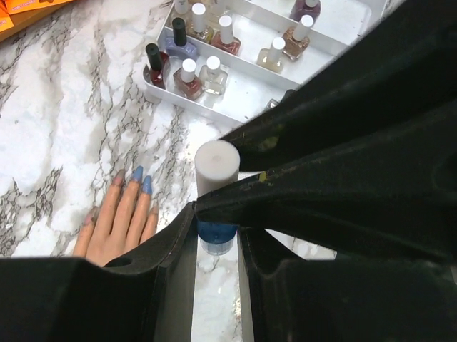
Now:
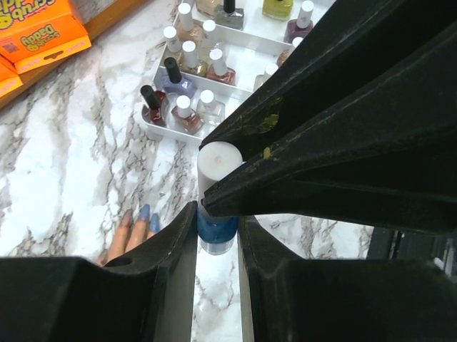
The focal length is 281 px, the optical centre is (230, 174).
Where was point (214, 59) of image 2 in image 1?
[223, 26]
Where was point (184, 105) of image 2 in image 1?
[190, 69]
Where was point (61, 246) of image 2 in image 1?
[49, 200]
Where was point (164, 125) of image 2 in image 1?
[164, 87]
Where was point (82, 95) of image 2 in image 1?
[78, 46]
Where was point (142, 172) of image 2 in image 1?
[137, 134]
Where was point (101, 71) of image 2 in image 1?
[100, 24]
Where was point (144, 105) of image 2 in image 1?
[146, 65]
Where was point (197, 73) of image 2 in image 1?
[202, 38]
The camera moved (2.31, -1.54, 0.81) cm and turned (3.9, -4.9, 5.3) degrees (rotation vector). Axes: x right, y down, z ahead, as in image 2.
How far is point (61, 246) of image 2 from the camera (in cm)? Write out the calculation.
Match in image 1: (49, 200)
Lens distortion: small
Corrected for the turn = (49, 200) rotated by (-3.9, 4.9, -5.3) degrees = (83, 233)
Parallax in x = 83 − 61 = 22 px
Pixels from centre = 83 − 230 = -147 px
Depth = (focal length × move right − pixels from centre × move ahead) / parallax = (281 × 2.31 − (-147) × 0.81) / 22 = (649.11 − (-119.07)) / 22 = 768.18 / 22 = 34.9 cm
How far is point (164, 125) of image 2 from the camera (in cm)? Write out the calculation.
Match in image 1: (164, 87)
Lens distortion: small
Corrected for the turn = (164, 87) rotated by (-3.9, 4.9, -5.3) degrees = (183, 114)
Parallax in x = 183 − 164 = 19 px
Pixels from centre = 183 − 230 = -47 px
Depth = (focal length × move right − pixels from centre × move ahead) / parallax = (281 × 2.31 − (-47) × 0.81) / 19 = (649.11 − (-38.07)) / 19 = 687.18 / 19 = 36.2 cm
